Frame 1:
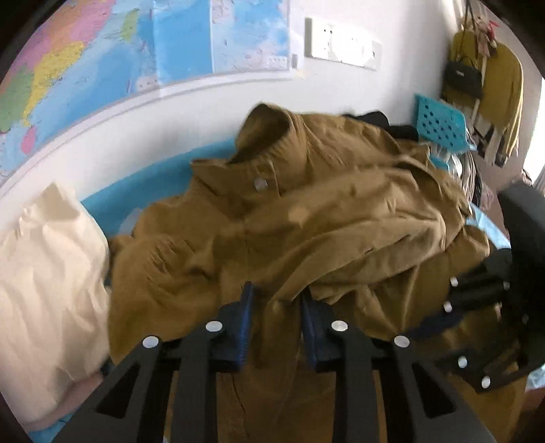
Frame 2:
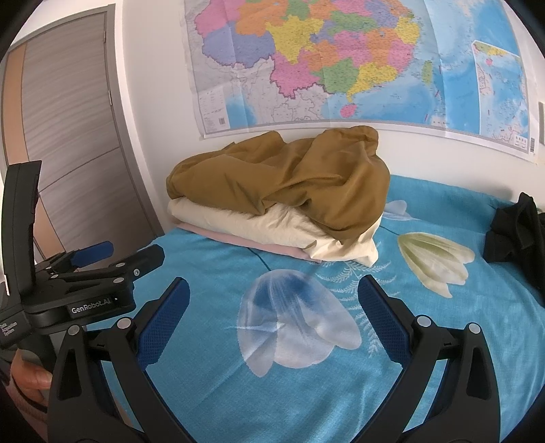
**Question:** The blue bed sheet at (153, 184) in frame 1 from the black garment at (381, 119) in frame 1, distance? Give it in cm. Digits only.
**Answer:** 46.9

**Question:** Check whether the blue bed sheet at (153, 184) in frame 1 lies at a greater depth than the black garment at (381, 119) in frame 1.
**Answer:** No

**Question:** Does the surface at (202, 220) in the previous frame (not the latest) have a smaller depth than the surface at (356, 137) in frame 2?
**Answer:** Yes

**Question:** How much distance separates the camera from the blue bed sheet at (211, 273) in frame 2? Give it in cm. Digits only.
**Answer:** 27.9

